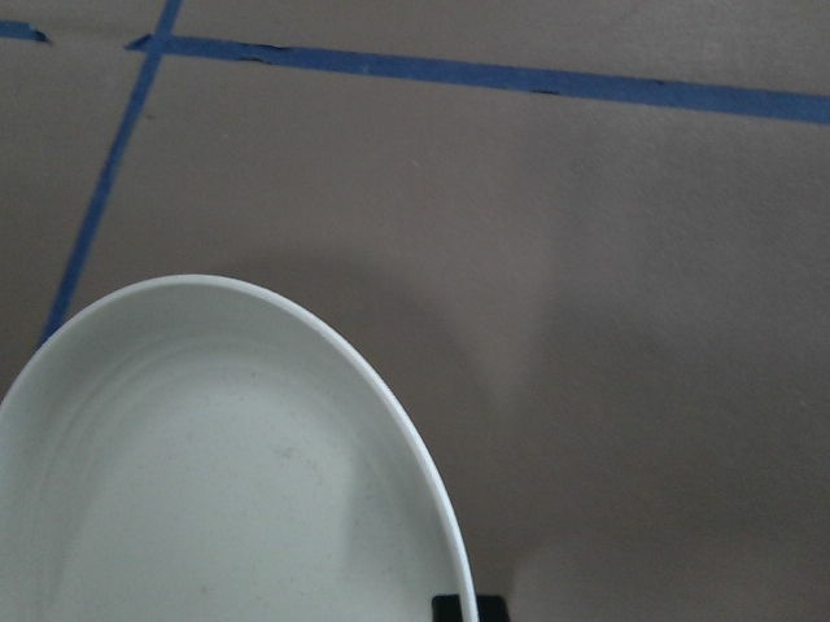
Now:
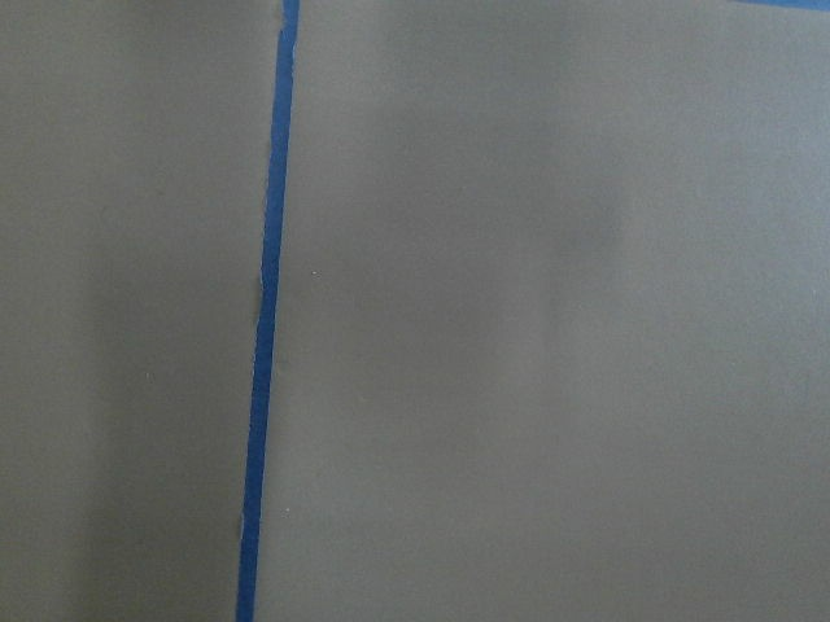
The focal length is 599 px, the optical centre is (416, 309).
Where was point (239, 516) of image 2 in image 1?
out of view
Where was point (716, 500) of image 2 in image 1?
out of view
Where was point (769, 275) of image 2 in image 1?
out of view
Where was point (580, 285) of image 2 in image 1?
out of view
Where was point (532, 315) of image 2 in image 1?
out of view
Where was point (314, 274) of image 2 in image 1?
out of view
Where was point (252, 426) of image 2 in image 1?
out of view
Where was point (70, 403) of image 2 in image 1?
out of view
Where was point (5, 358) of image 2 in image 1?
out of view
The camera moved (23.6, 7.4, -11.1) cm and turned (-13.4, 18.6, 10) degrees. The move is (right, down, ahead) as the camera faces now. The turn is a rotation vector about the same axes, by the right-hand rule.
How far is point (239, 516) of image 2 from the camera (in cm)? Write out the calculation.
Same point in image 1: out of view, so can't triangulate
Estimated depth ≈ 33.5 cm
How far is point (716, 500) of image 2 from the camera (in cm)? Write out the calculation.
Same point in image 1: out of view, so can't triangulate
Estimated depth ≈ 34.3 cm
